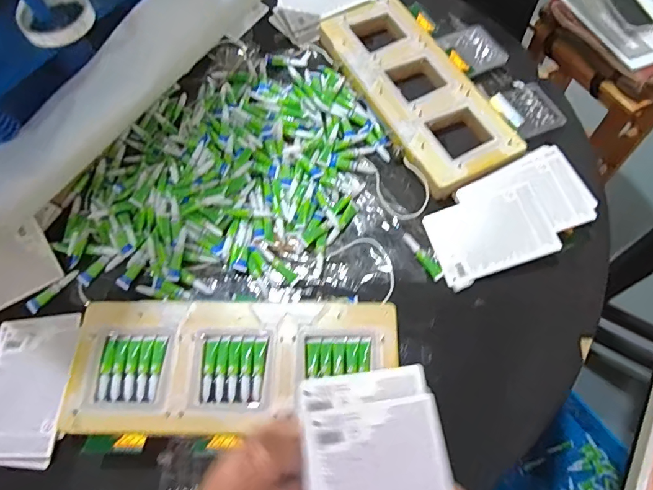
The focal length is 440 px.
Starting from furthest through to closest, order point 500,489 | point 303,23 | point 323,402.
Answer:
point 500,489 > point 303,23 > point 323,402

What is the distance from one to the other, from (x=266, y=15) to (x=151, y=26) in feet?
1.134

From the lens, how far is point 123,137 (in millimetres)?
776

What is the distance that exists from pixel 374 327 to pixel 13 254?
0.549m

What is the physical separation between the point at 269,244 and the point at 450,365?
314mm

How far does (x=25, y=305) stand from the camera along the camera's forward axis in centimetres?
66.0

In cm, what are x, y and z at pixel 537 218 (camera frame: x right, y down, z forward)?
(31.5, -3.9, 65.3)

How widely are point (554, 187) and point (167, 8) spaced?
0.630m

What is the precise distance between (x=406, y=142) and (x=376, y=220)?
0.139m

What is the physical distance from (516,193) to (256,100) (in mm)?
468

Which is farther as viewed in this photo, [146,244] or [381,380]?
[146,244]

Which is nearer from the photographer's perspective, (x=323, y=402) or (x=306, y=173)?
(x=323, y=402)

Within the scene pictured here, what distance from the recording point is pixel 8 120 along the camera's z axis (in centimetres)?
57.9

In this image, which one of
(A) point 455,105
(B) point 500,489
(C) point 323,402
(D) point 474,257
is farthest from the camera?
(B) point 500,489

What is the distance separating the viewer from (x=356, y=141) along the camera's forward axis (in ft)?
2.482

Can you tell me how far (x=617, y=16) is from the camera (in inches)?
41.69

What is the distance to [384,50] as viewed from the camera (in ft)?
2.643

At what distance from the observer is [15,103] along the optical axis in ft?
1.879

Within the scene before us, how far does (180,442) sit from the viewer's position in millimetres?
567

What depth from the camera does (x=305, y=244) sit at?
67.1 centimetres

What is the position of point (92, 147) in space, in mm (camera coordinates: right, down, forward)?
(-320, -134, 614)

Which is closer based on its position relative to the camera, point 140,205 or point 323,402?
point 323,402

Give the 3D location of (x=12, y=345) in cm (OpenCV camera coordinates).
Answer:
(-44.1, 14.1, 62.9)
